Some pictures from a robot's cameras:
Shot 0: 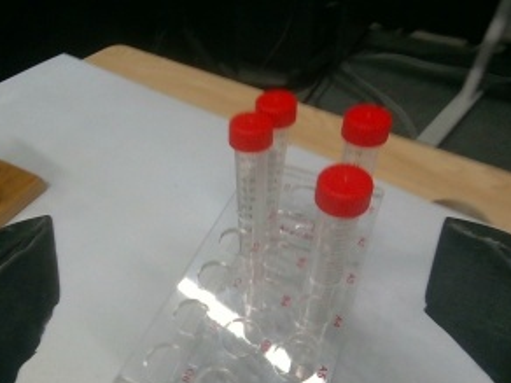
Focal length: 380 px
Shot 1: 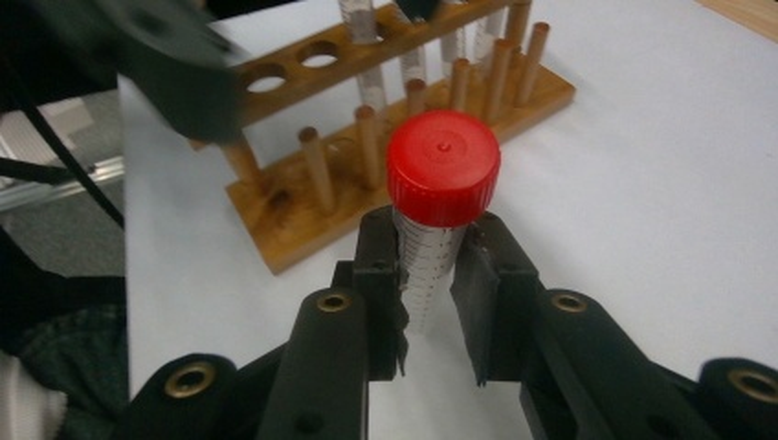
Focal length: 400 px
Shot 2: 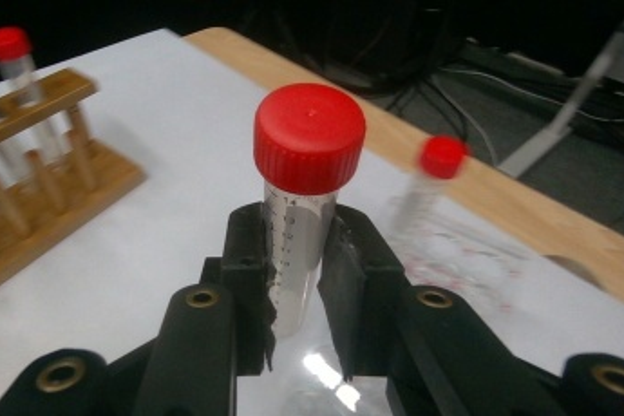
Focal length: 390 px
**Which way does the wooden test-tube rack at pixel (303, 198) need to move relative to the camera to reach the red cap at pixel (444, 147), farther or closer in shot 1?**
Closer.

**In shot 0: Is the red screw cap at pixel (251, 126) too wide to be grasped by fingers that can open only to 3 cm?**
No.

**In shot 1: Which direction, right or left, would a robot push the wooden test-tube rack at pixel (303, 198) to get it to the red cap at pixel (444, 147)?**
Right.

